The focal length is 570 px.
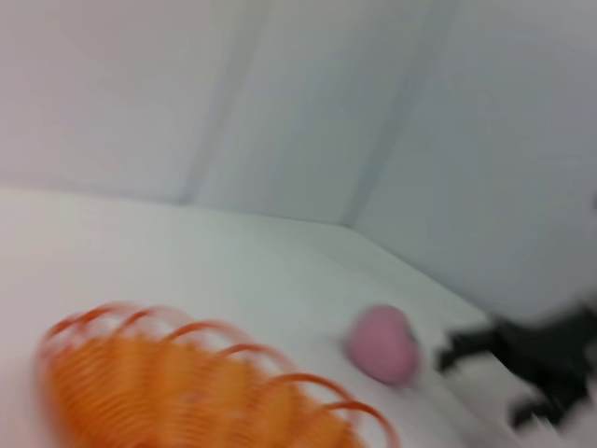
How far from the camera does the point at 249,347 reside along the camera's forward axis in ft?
1.212

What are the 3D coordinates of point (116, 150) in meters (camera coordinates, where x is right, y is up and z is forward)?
(-0.174, 0.075, 0.564)

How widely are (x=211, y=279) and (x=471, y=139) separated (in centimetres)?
54.7

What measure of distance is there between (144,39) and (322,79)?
29.5 centimetres

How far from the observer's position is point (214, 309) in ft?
1.400

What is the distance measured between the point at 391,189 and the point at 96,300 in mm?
637

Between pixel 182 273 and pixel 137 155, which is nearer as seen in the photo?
pixel 182 273

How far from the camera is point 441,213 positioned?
0.889m

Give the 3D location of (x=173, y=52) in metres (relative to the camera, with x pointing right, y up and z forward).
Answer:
(-0.117, 0.172, 0.564)

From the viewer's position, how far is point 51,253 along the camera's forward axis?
40.6 centimetres

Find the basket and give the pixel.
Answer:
(187,393)

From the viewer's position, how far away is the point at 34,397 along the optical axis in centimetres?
26.1

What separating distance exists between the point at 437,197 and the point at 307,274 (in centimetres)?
36.9

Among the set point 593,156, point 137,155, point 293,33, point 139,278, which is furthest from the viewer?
point 593,156

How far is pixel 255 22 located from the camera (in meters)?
0.629

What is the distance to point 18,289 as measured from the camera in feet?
1.117

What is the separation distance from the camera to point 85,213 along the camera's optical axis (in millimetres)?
505

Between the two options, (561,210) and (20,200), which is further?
(561,210)
